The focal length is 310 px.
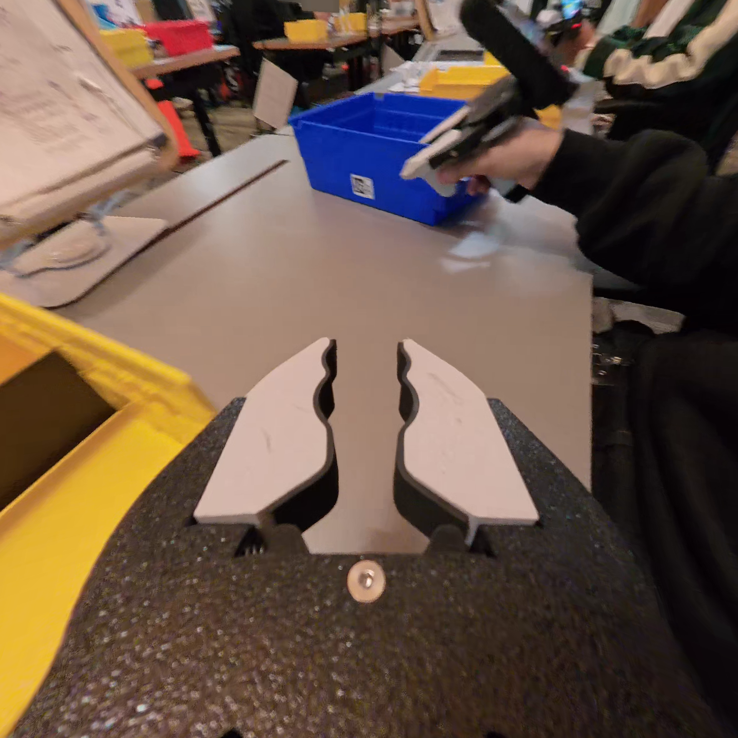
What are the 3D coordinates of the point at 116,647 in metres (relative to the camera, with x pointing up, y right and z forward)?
(-0.040, -0.037, 0.045)

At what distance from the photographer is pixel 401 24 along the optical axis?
3.25 m

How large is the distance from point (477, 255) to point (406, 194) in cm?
14.0

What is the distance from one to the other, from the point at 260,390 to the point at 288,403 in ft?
0.04

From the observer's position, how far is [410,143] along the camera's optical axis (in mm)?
388

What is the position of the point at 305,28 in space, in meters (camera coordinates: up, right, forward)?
(2.793, -0.522, 2.541)

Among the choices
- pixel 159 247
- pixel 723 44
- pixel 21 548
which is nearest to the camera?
pixel 21 548

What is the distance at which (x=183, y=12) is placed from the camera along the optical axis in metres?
4.03

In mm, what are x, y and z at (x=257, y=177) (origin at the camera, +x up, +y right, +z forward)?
(383, -223, 619)

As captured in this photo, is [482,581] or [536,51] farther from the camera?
[536,51]

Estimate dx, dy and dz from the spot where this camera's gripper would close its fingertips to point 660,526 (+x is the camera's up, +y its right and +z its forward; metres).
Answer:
(-0.123, 0.208, 0.077)

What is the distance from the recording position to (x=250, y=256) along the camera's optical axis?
43.0 cm

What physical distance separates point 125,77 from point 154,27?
6.574 feet

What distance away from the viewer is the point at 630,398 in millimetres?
296

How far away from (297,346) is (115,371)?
14.9cm

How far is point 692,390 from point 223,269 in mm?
500

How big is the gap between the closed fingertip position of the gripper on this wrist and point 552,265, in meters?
0.35

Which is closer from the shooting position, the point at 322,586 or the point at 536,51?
the point at 322,586

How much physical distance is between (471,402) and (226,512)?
68 millimetres

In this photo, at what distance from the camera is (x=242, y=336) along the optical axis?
32.8cm

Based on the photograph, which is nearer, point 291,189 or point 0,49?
point 0,49

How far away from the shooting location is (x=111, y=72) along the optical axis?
15.23 inches

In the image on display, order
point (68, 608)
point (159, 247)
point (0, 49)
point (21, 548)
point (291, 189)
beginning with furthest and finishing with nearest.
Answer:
point (291, 189)
point (159, 247)
point (0, 49)
point (21, 548)
point (68, 608)

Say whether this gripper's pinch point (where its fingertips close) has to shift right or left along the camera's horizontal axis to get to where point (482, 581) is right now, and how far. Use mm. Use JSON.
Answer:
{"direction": "right", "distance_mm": 18}

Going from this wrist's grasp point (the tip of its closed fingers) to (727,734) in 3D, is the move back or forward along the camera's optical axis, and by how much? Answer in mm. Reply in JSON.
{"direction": "forward", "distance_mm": 38}

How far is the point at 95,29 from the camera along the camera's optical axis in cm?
37.9

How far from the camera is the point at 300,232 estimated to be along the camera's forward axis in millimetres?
465
